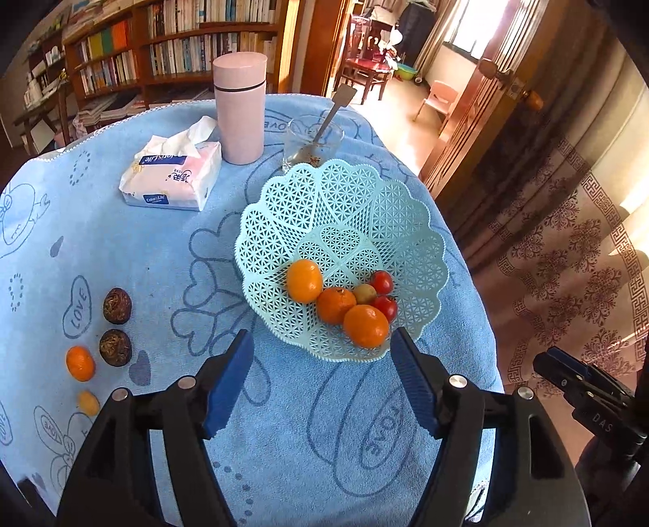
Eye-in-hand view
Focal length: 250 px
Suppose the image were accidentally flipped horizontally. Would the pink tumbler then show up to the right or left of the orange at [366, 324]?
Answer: right
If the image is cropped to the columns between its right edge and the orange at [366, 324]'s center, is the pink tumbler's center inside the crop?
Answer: no
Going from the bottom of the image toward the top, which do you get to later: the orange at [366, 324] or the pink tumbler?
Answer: the pink tumbler
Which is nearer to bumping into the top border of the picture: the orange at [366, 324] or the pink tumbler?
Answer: the pink tumbler
